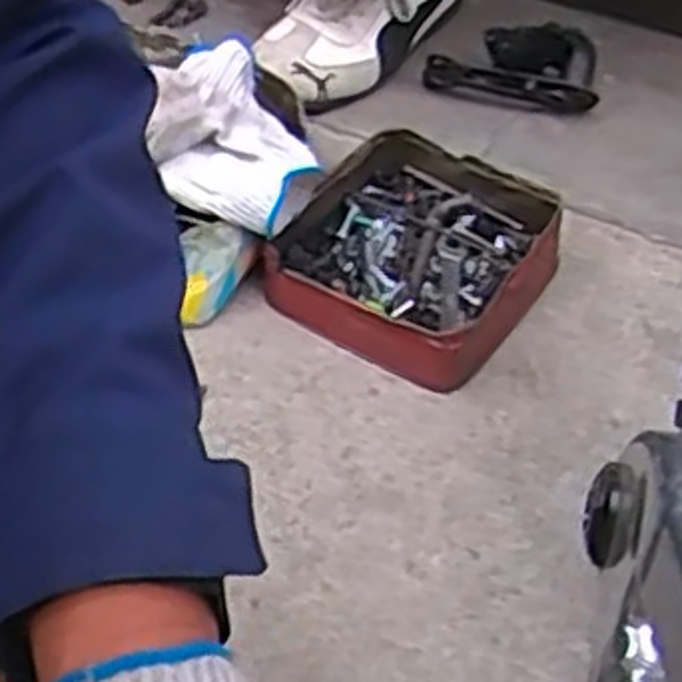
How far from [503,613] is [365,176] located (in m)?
0.340

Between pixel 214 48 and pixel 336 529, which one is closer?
pixel 336 529

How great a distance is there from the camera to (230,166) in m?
0.752

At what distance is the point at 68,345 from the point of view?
31.3cm

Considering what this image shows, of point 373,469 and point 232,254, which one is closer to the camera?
point 373,469

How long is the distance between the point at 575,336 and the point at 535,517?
0.480ft

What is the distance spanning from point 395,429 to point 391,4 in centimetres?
38.5

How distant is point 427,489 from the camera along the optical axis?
68.8 cm

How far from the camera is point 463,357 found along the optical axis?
2.342ft

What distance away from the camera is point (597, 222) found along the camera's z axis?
2.733ft

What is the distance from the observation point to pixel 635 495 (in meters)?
0.272

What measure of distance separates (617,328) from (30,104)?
51.2 centimetres

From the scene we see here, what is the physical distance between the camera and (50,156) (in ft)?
1.078

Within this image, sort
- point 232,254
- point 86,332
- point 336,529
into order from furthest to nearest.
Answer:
1. point 232,254
2. point 336,529
3. point 86,332

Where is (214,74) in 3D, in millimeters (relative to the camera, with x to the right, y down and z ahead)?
(-86, -181, 789)

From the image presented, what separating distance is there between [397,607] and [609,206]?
352mm

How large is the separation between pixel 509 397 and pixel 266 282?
17.5cm

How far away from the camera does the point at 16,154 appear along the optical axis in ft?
1.071

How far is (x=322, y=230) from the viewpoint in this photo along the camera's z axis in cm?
81.1

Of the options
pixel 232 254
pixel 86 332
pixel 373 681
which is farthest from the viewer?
pixel 232 254

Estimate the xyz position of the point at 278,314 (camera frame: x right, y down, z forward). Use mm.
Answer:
(-43, -18, 787)

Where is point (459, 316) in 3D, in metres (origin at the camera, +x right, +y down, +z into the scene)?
(0.076, -0.016, 0.763)

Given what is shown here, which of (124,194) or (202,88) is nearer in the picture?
(124,194)
